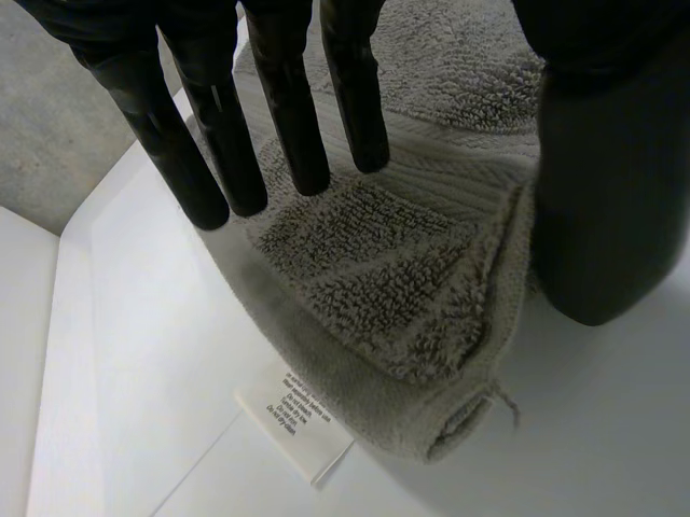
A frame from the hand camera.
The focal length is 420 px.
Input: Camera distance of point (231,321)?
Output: The depth is 7.5 inches.
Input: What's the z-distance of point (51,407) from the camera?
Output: 11.2 inches.
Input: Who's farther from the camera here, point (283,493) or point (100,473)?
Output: I'd go with point (100,473).
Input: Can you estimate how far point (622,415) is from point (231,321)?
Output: That's roughly 5.9 inches.
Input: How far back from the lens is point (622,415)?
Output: Point (622,415) sits about 3.7 inches away.
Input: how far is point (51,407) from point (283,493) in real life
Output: About 9.6 inches, straight-line.
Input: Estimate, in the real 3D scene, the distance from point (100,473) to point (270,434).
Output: Straight line: 4.6 inches.
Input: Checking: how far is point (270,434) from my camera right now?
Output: Its depth is about 5.5 inches.
